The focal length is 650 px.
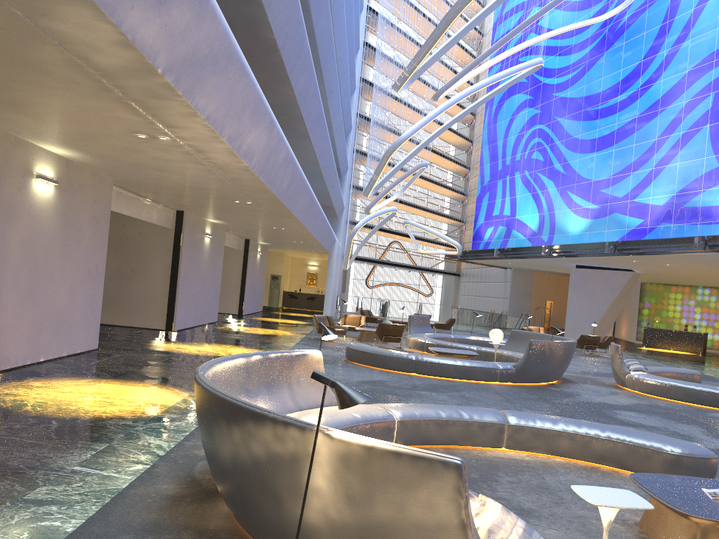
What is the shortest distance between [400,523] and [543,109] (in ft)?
123

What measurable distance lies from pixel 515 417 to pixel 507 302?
4263 cm

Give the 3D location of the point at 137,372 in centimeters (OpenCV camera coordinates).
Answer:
(-365, 170, 1068)

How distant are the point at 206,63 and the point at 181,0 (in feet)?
3.88

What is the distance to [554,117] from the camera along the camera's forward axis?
36376mm

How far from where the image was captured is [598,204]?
104ft

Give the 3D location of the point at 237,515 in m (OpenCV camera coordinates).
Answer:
(-0.79, 1.59, 4.18)

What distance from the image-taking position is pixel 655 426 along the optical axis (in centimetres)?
1017

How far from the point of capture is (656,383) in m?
13.7

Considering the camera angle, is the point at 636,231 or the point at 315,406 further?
the point at 636,231

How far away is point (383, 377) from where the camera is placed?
42.1 ft

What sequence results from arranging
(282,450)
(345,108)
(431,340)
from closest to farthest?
(282,450)
(431,340)
(345,108)

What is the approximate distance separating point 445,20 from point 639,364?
1048 cm

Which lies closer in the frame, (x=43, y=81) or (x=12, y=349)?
(x=43, y=81)

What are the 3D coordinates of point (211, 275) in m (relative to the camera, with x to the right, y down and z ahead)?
(-5.06, 0.21, 22.31)

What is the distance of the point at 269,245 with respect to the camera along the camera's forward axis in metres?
33.9

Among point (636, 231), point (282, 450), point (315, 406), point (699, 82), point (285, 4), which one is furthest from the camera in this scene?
point (636, 231)

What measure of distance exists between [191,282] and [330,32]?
852 centimetres

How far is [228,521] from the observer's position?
14.9 ft

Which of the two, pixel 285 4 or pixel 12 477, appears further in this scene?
pixel 285 4

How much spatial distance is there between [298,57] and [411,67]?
8.01 m

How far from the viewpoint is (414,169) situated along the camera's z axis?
3264 centimetres

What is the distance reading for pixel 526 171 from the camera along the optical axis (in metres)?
38.5
